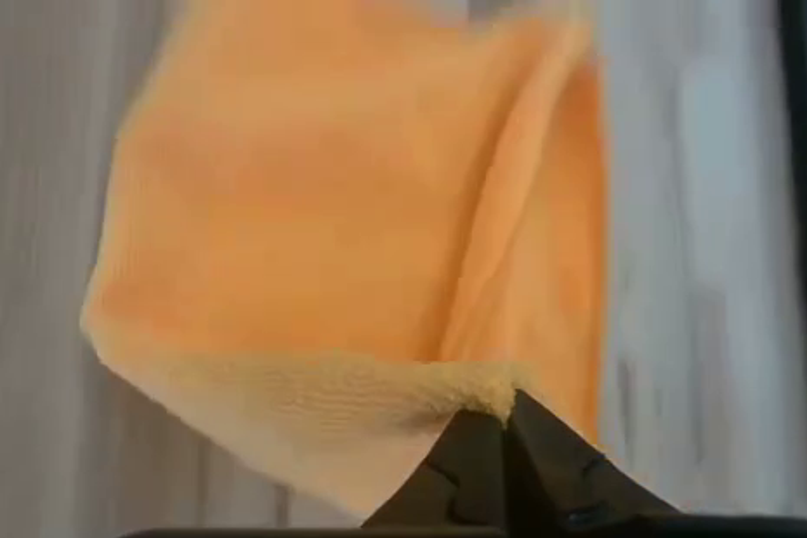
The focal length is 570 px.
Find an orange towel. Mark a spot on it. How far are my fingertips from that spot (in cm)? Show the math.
Where the fingertips would meet: at (487, 412), depth ≈ 10.9 cm
Orange towel: at (347, 280), depth ≈ 19.8 cm
Forward = object depth − fingertip depth = 19.8 − 10.9 = 8.9 cm
Right of the fingertips ≈ -4.0 cm
Down from the fingertips ≈ -3.1 cm
Distance = √(forward² + right² + down²) = √(8.9² + (-4.0)² + (-3.1)²) = 10.2 cm
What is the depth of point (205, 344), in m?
0.18
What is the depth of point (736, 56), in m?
0.33
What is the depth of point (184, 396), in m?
0.16
